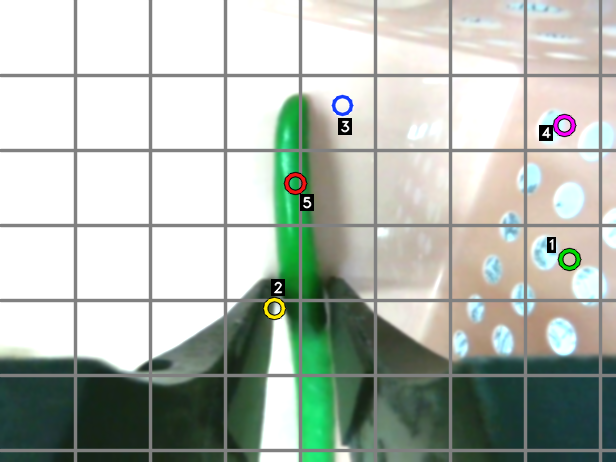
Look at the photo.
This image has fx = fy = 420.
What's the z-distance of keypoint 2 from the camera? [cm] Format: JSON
{"result_cm": 15.5}
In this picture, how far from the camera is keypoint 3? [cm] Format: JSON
{"result_cm": 12.5}
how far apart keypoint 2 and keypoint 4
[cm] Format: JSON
{"result_cm": 10.7}
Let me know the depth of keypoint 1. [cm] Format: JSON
{"result_cm": 10.4}
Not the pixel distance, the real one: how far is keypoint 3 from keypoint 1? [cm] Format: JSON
{"result_cm": 7.4}
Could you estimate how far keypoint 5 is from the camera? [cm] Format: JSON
{"result_cm": 12.4}
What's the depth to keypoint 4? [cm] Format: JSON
{"result_cm": 10.9}
